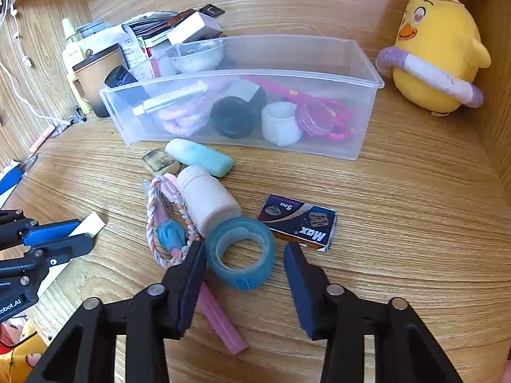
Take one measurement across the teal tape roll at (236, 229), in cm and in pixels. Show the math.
Physical size ≈ 4.1 cm
Edge pixels: (240, 216), (240, 289)
Apparent size = 289 - 216 = 73 px
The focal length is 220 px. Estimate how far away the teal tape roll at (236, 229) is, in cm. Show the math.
Distance from the camera = focal length * physical size / apparent size = 220 * 4.1 / 73 = 12.4 cm
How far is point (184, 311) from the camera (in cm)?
7.0
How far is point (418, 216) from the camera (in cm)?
12.6
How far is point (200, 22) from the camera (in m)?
0.28
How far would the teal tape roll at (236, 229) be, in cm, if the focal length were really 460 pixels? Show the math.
Distance from the camera = focal length * physical size / apparent size = 460 * 4.1 / 73 = 25.8 cm
